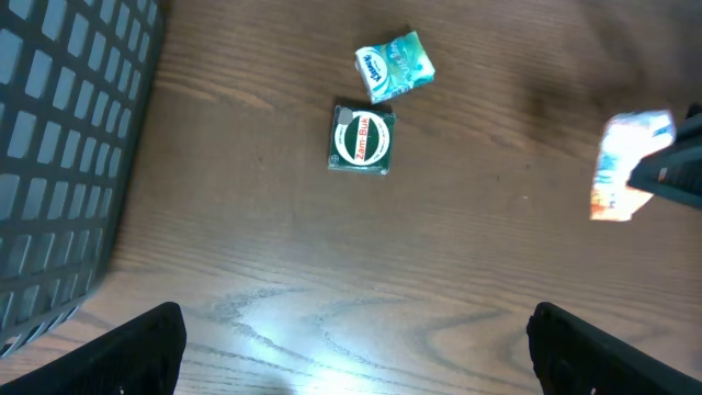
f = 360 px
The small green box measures 6 cm across.
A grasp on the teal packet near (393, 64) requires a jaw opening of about 7 cm.
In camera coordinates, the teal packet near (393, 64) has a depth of 36 cm.
